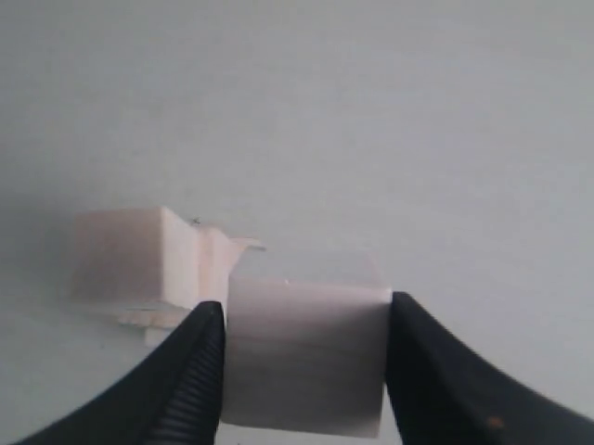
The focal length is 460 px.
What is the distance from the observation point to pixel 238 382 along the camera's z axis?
0.12 metres

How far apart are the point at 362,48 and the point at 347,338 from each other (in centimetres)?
40.0

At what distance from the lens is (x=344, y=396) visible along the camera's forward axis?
0.12m

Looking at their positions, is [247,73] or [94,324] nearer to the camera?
[94,324]

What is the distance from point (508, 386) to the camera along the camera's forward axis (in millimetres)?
75

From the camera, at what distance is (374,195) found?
0.41 meters

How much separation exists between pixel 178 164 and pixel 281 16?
0.637 feet

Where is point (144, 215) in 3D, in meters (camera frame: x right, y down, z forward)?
(-0.073, 0.005, 0.221)

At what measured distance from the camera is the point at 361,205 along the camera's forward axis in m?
0.41

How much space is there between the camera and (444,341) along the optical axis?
0.09 m

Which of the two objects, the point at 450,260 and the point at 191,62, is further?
the point at 191,62

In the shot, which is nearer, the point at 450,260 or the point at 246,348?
the point at 246,348

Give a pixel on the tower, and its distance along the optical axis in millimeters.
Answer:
(149, 264), 216 millimeters

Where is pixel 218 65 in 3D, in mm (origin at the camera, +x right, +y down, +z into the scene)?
(-81, -146, 484)

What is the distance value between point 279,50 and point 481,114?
20.9cm

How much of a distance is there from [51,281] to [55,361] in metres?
0.07

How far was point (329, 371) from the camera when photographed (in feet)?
0.38

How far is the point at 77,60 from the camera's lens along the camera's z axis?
51.6 centimetres
